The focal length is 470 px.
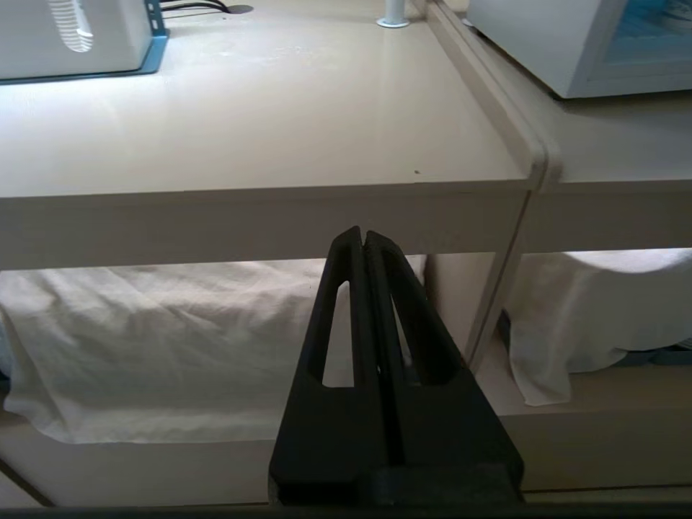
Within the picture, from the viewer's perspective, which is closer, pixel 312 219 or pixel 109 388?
pixel 312 219

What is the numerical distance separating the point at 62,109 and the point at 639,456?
1.194 m

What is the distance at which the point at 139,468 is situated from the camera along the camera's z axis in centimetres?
85.7

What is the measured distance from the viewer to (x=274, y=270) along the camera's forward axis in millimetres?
782

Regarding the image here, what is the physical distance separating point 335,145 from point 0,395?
0.766 metres

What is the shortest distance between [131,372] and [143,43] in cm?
52.8

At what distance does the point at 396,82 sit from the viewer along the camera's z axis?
2.079 ft

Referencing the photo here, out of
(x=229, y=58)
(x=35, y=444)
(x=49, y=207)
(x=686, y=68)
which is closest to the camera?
(x=49, y=207)

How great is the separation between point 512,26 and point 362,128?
11.89 inches

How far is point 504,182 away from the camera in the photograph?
18.39 inches

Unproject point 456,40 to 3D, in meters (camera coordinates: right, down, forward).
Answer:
(0.158, -0.317, 0.689)

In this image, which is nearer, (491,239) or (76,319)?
(491,239)

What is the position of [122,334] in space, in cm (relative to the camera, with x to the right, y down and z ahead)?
(-37.2, 12.5, 75.9)

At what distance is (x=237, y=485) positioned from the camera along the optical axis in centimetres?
94.2

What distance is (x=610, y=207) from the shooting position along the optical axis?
0.496m

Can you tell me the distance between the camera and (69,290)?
758 millimetres

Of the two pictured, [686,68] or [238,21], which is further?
[238,21]

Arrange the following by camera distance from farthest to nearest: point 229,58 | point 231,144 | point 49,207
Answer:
point 229,58 > point 231,144 > point 49,207

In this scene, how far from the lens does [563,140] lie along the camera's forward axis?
1.732ft

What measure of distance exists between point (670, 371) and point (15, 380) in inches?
46.13

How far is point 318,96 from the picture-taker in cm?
59.8

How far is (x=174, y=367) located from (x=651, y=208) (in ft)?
2.325

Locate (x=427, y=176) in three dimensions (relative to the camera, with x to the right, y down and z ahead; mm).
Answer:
(79, -81, 466)
